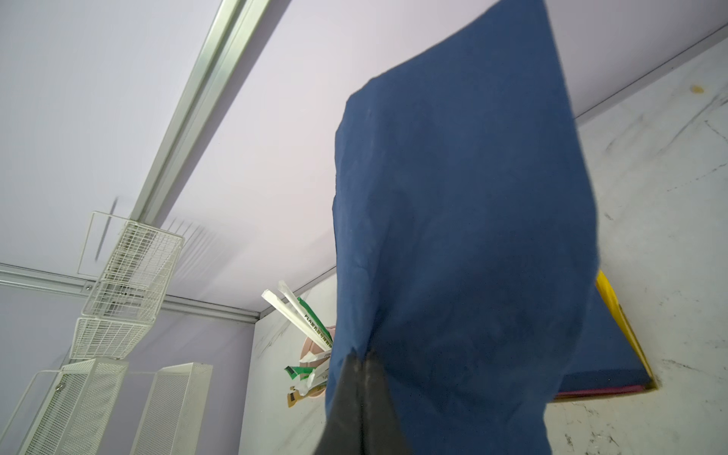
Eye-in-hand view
which one closer to camera, the surface at <361, 394> or the surface at <656, 261>?
the surface at <361, 394>
Taking depth into account, what's the distance between the surface at <615, 404> and the surface at <656, 261>?
13.5 centimeters
what is distance of the surface at <418, 32> to the camera
26.8 centimeters
which one closer to camera, the surface at <81, 276> or the surface at <631, 228>?
the surface at <631, 228>
